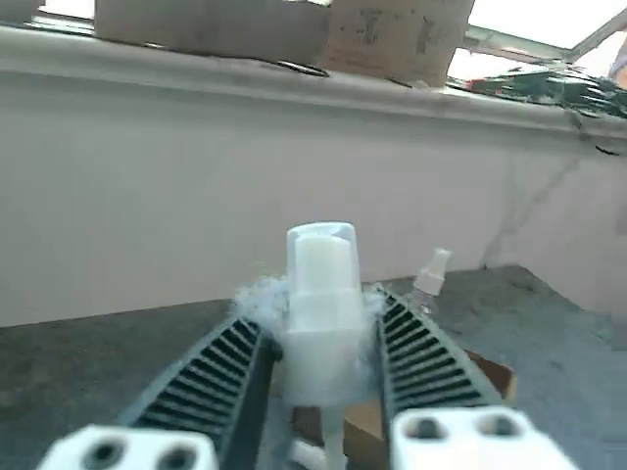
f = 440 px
[request] What's the depth of pixel (39,381) in this frame, in cm?
[reply] 38.7 centimetres
[request] What's the depth of pixel (120,199) in this frame, in cm?
[reply] 43.0 centimetres
[request] What's the depth of pixel (160,313) in this frame, in cm?
[reply] 50.6 centimetres
[request] What's the depth of pixel (286,60) in this frame, in cm?
[reply] 41.1 centimetres
